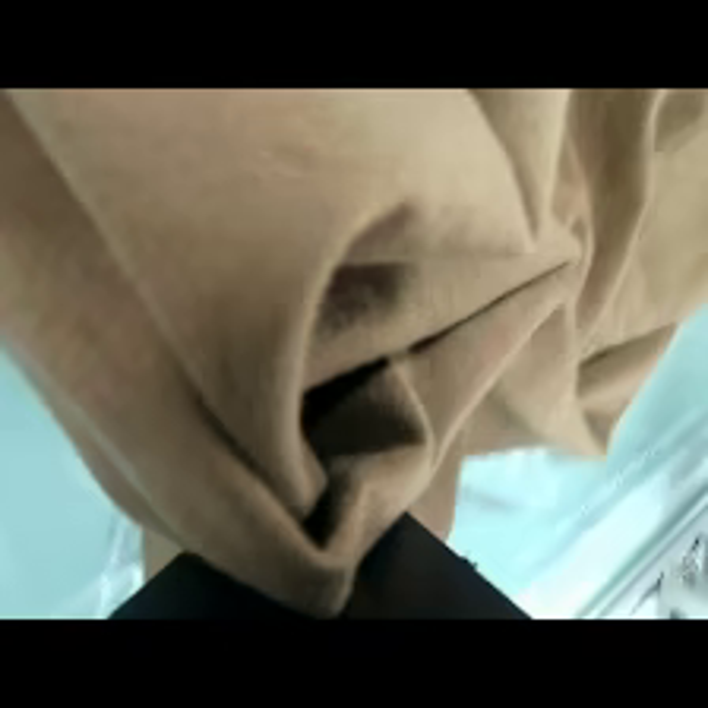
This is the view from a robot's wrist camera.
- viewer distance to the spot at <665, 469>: 455 millimeters
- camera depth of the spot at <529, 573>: 375 millimeters
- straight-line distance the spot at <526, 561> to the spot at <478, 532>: 51 millimeters
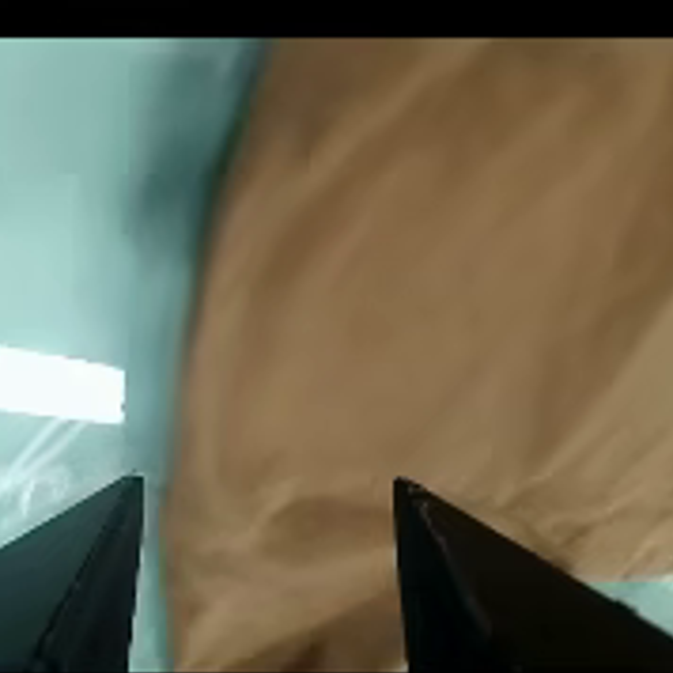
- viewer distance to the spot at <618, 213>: 282 millimeters
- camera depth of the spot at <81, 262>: 190 millimeters
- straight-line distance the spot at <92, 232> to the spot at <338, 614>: 212 millimeters
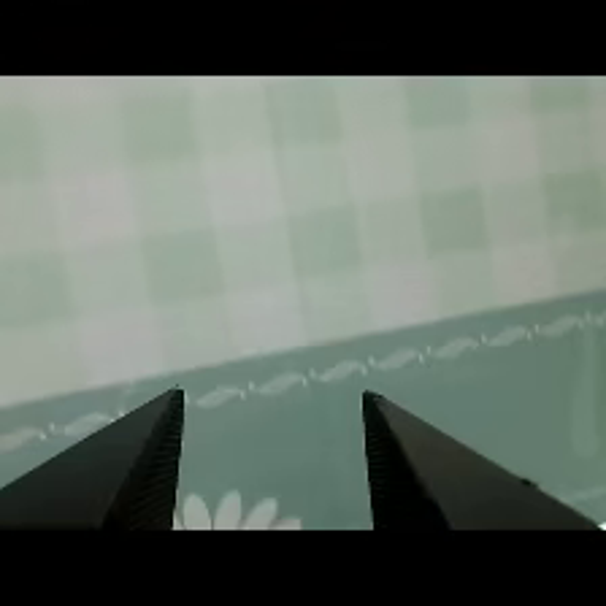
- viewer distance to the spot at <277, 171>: 349 millimeters
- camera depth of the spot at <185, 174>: 339 millimeters
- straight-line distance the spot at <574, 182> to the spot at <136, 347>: 271 millimeters
